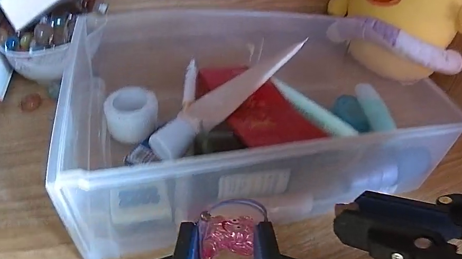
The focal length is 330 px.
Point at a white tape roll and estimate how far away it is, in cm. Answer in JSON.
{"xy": [132, 106], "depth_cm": 22.7}
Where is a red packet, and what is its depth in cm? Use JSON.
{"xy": [267, 118], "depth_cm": 20.5}
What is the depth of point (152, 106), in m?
0.220
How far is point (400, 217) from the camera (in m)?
0.138
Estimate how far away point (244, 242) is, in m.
0.129
